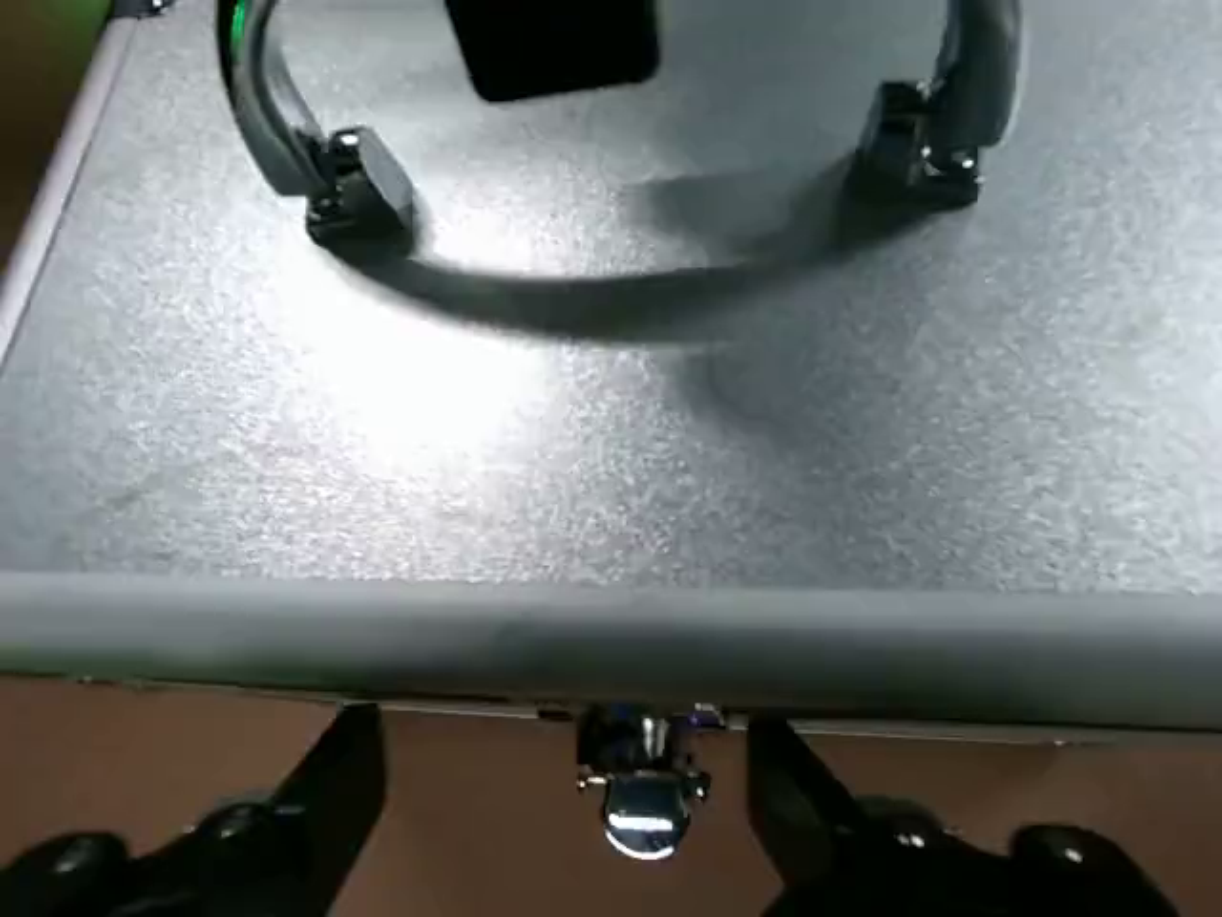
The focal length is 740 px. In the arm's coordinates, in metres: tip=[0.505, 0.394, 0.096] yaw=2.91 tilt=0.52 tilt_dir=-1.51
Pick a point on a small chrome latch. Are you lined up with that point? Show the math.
Small chrome latch: pixel (646, 801)
Spot straight below the gripper: (573, 720)
Error right in the image ~ 0.017 m
Error up in the image ~ -0.015 m
Image right, in the arm's axes = (cos(yaw), sin(yaw)) = (cos(2.91), sin(2.91)) = (-0.973, 0.230)
Image up, in the arm's axes = (-sin(yaw), cos(yaw)) = (-0.230, -0.973)
Move = error right * image right + error up * image up = 0.017 * (-0.973, 0.230) + (-0.015) * (-0.230, -0.973) = (-0.013, 0.019) m
Target = tip + move = (0.505, 0.394) + (-0.013, 0.019) = (0.492, 0.413) m
Length of the move = sqrt((-0.013)**2 + 0.019**2) = 0.023 m
Lined up (within 0.02 m)? 0.023 >= 0.02, so no
